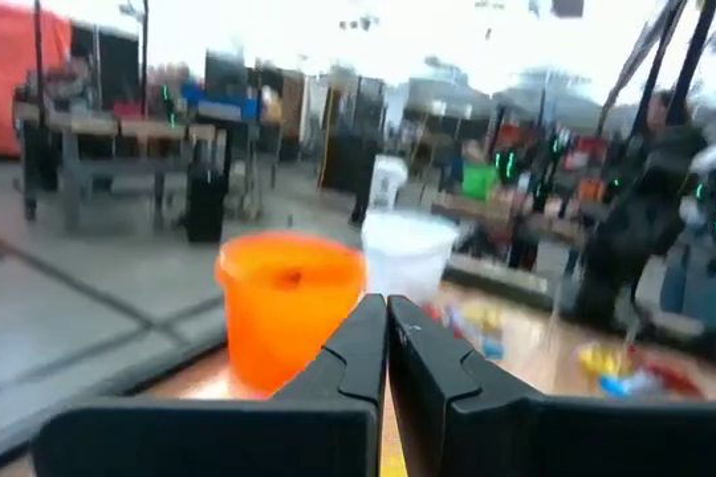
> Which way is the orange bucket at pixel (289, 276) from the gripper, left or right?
Left
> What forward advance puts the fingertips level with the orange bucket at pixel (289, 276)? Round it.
0.35m
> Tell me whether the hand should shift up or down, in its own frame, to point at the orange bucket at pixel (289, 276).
Down
